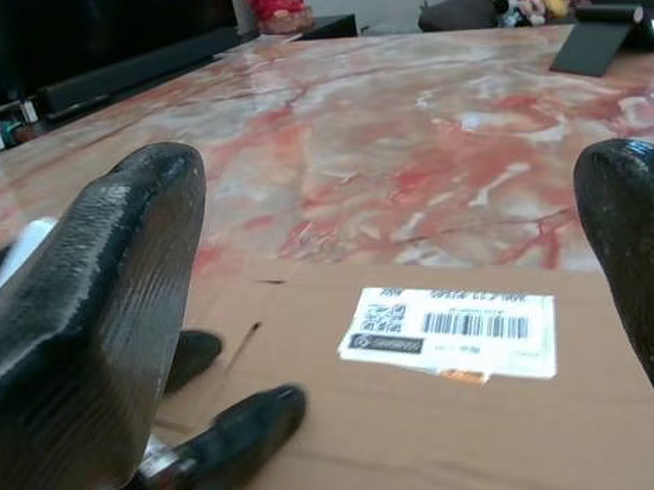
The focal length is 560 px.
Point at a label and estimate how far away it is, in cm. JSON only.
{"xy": [452, 326], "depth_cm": 27.9}
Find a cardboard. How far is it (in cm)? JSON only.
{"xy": [452, 435], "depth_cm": 22.2}
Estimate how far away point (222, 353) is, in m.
0.29
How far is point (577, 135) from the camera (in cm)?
44.9
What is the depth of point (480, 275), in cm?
31.1
